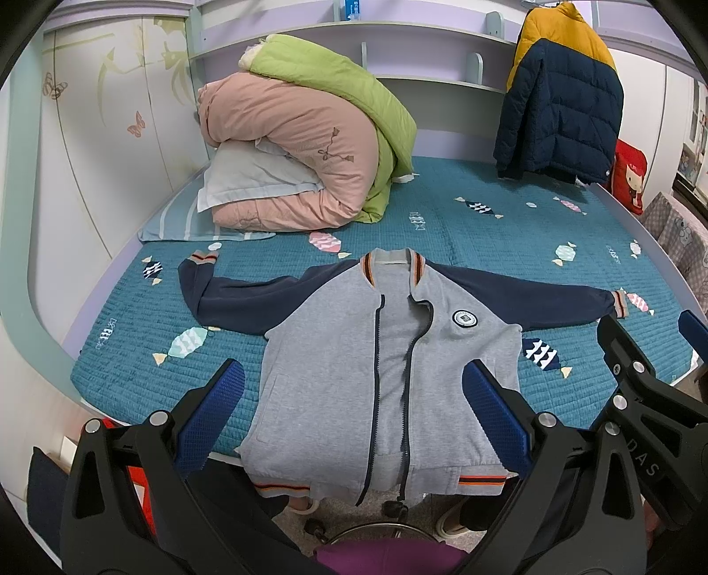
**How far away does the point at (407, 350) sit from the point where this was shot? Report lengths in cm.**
It's roughly 44.8 centimetres from the lens.

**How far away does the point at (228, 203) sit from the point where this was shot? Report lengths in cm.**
It's roughly 65.4 centimetres from the lens.

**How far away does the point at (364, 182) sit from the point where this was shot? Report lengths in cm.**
It's roughly 65.2 centimetres from the lens.

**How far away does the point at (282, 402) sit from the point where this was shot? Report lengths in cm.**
It's roughly 37.8 centimetres from the lens.

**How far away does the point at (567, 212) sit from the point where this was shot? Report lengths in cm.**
It's roughly 81.1 centimetres from the lens.

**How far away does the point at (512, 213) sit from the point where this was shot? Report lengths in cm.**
It's roughly 79.6 centimetres from the lens.

